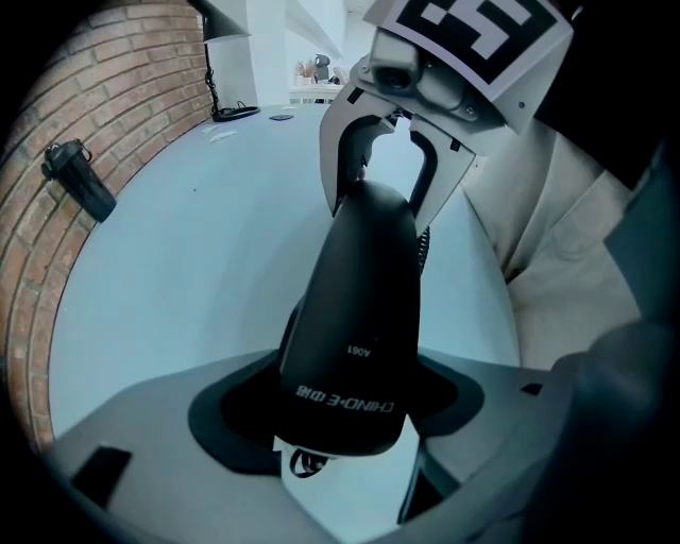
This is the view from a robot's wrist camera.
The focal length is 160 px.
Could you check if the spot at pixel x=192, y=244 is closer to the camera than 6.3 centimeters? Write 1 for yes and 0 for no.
0
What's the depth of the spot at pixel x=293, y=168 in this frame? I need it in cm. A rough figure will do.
about 20 centimeters
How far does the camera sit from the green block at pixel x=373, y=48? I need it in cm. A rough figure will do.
The camera can't see the green block from here.
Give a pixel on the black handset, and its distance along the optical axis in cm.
x=356, y=309, 9 centimeters
